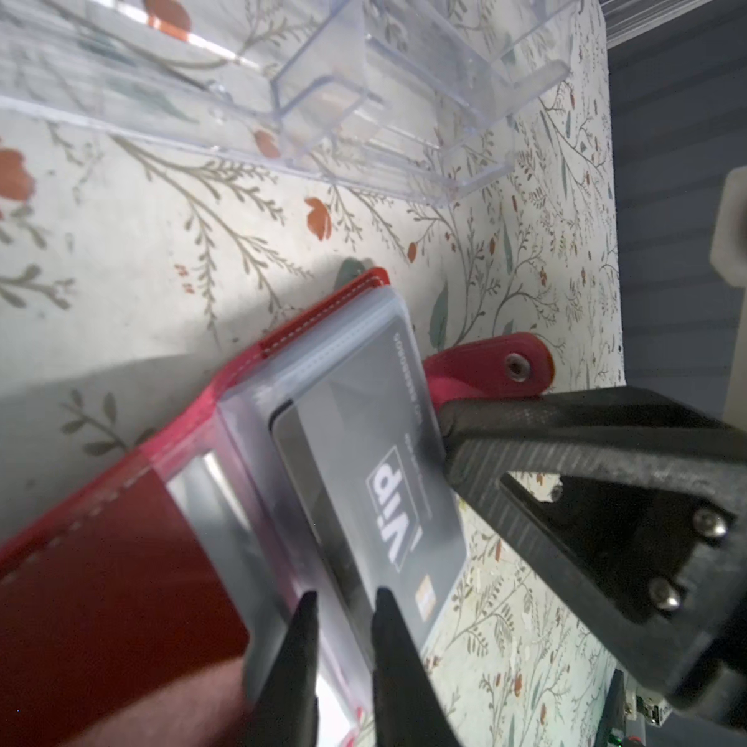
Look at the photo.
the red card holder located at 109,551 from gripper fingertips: 5.2 centimetres
